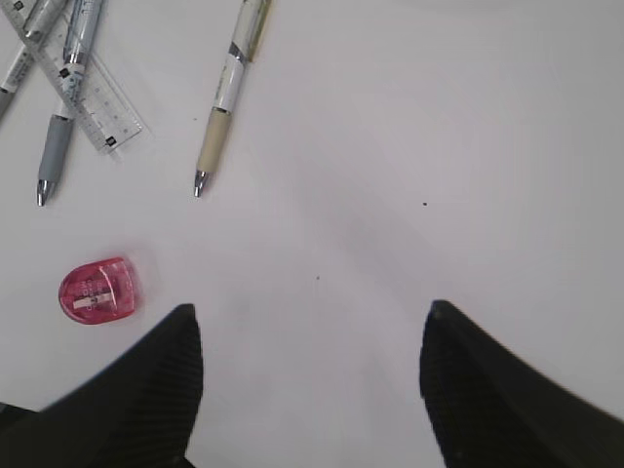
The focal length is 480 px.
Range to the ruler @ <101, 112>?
29.7 cm.
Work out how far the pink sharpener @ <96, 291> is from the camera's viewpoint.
28.4 cm.
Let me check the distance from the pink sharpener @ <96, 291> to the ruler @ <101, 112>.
10.9 cm.
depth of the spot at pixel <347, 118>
29.6 cm.
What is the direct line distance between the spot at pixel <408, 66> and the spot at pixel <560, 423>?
25.7 cm.
